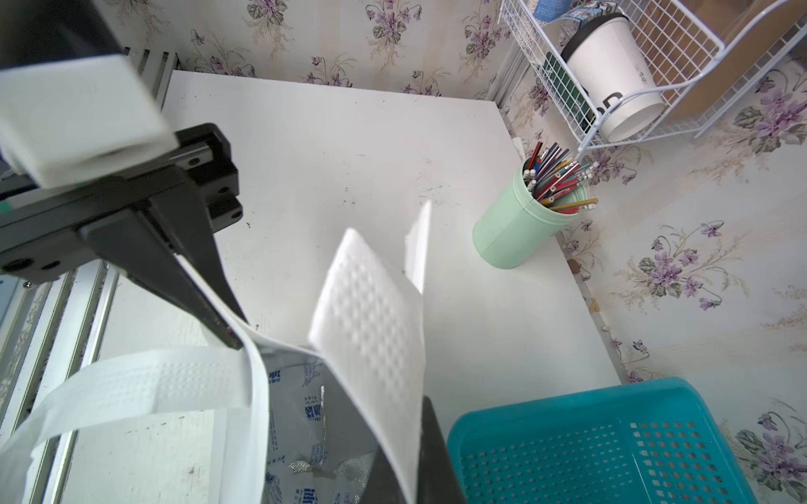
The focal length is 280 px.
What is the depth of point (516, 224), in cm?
41.2
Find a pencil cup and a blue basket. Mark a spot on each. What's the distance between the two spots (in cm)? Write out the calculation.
Pencil cup: pixel (517, 223), depth ≈ 41.0 cm
Blue basket: pixel (628, 443), depth ≈ 41.1 cm
Offset across the image ≈ 34.2 cm
Depth offset = 41.1 - 41.0 = 0.1 cm
Total distance = sqrt(offset across the image^2 + depth offset^2) = sqrt(34.2^2 + 0.1^2) = 34.2 cm
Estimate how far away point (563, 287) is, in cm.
51.6
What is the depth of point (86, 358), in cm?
31.5
